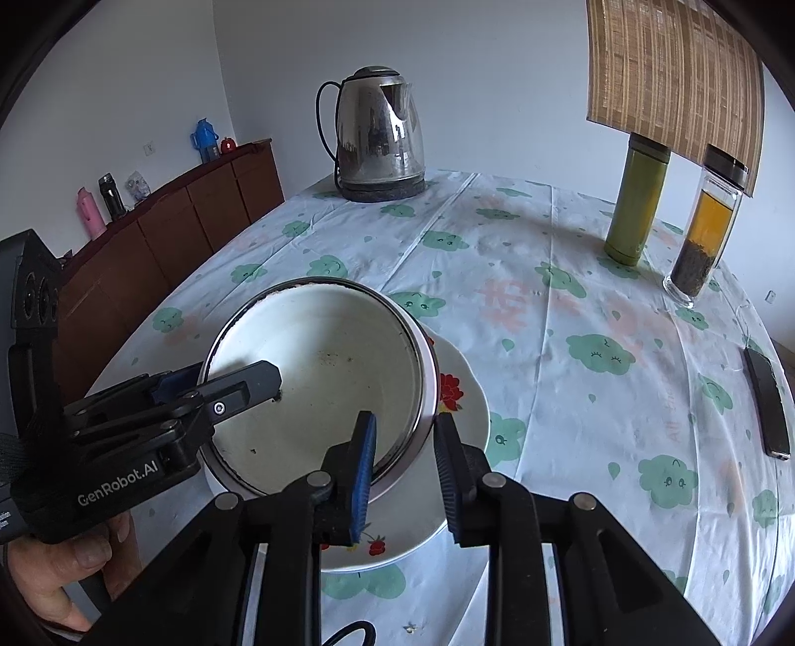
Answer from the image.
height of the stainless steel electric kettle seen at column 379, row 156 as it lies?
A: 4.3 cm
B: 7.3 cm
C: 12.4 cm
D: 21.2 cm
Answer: D
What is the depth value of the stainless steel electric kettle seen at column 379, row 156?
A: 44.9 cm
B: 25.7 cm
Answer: A
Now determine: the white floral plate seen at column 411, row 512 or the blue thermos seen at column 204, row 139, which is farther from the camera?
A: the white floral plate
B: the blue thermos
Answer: B
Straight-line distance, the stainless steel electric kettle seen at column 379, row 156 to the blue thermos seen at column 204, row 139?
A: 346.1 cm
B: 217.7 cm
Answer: B
